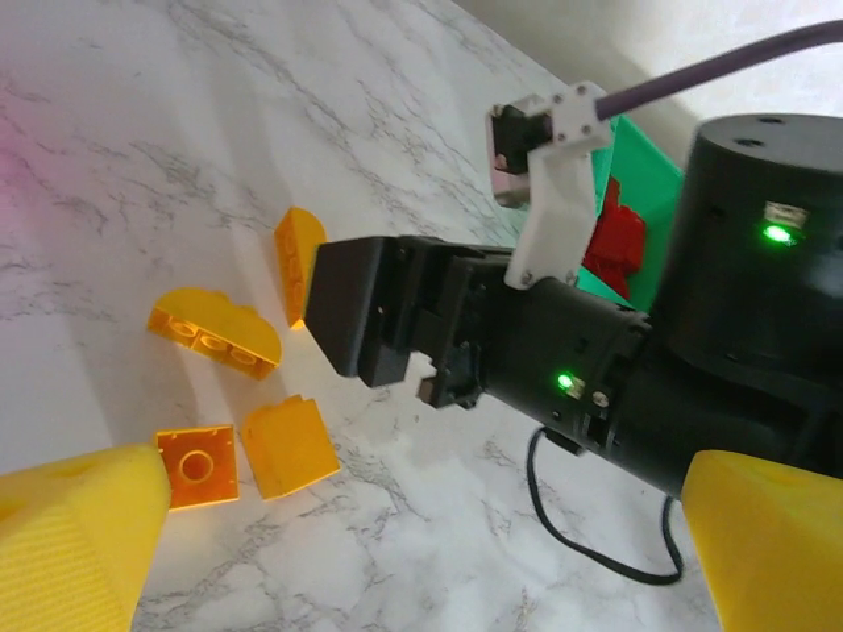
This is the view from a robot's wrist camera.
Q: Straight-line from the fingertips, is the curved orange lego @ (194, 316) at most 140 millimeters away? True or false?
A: false
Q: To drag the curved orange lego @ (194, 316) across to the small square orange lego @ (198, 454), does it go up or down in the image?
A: down
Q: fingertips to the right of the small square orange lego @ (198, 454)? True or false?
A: true
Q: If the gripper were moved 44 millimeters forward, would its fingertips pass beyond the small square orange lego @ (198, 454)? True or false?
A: false
